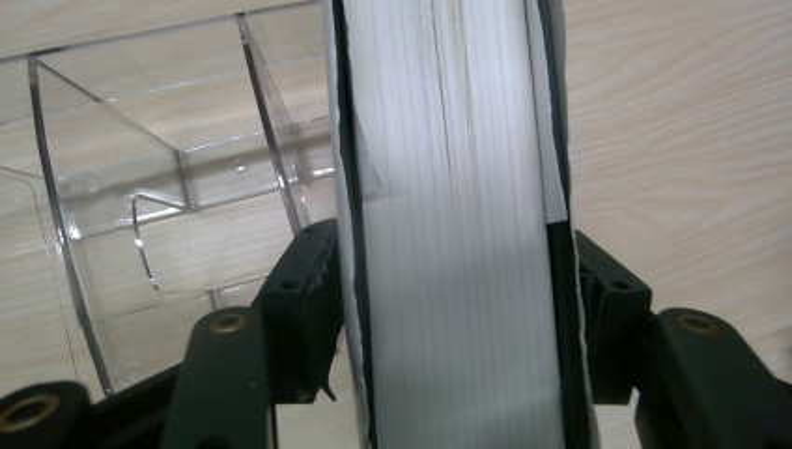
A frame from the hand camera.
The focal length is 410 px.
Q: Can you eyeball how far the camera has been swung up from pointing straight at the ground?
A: 8 deg
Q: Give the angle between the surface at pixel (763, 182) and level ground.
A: 0 deg
